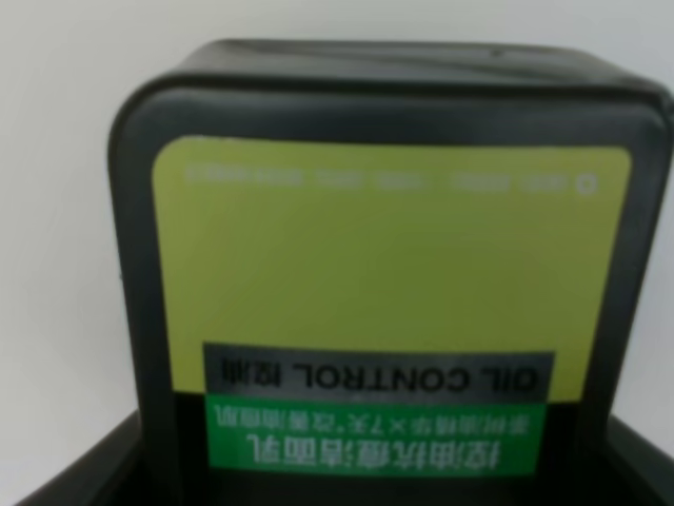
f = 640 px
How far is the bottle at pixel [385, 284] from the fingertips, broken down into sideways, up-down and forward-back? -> 2 mm to the right, 42 mm up, 30 mm back
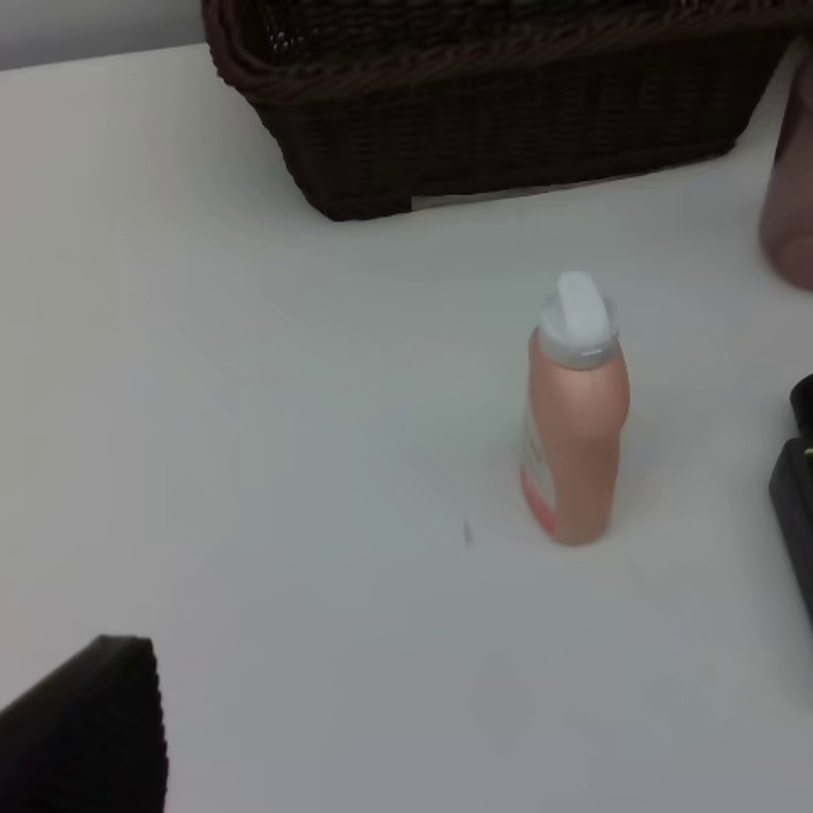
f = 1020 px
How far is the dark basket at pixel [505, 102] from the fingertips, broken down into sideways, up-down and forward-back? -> 18 mm to the right, 20 mm up, 401 mm forward
